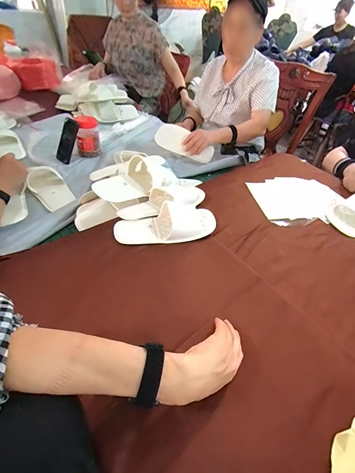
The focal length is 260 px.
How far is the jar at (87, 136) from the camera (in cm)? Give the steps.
Edge pixels: (85, 115), (89, 157)
Actual size across the line of sight ≈ 16.6 cm
Apparent size = √((89 − 85)² + (157 − 115)²) = 42 px
Distance from the camera = focal length × actual size / apparent size = 260 × 16.6 / 42 = 102.8 cm
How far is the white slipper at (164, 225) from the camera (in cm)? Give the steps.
Edge pixels: (113, 226), (216, 222)
Actual size across the line of sight ≈ 23.2 cm
Apparent size = √((216 − 113)² + (226 − 222)²) = 103 px
Distance from the camera = focal length × actual size / apparent size = 260 × 23.2 / 103 = 58.6 cm
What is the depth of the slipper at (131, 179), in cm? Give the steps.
Edge pixels: (91, 187), (162, 171)
Actual size across the line of sight ≈ 19.9 cm
Apparent size = √((162 − 91)² + (187 − 171)²) = 73 px
Distance from the camera = focal length × actual size / apparent size = 260 × 19.9 / 73 = 70.9 cm
